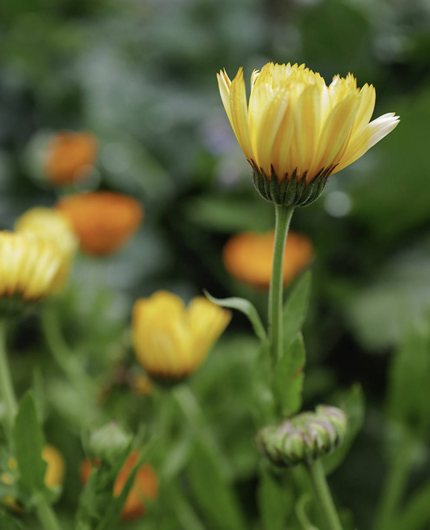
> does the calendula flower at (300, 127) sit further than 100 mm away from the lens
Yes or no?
Yes.
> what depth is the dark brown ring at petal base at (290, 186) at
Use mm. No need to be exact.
197
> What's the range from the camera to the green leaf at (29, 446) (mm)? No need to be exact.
223
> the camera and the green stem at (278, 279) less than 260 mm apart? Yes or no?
Yes.
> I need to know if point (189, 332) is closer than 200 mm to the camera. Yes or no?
No.
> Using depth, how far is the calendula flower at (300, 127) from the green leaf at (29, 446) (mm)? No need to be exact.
112
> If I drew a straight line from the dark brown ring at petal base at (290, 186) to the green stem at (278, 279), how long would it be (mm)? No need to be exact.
24
